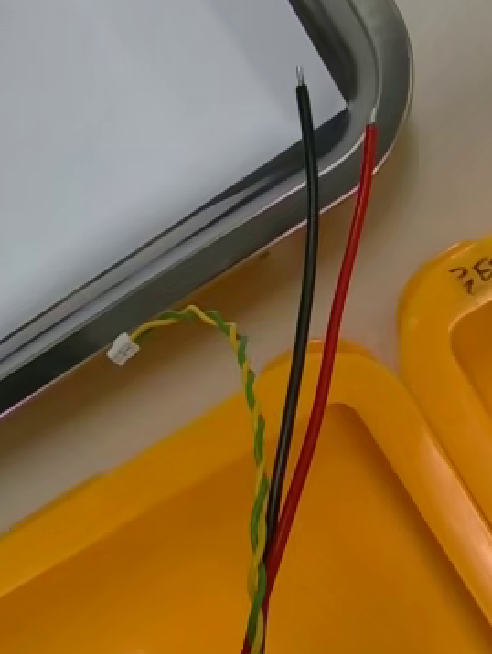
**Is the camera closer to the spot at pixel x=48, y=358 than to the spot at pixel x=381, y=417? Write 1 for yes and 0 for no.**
0

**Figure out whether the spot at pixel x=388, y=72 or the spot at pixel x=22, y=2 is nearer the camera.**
spot at pixel x=388, y=72

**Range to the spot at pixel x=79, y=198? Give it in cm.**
26.6

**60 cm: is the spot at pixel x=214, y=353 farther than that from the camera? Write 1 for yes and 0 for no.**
0

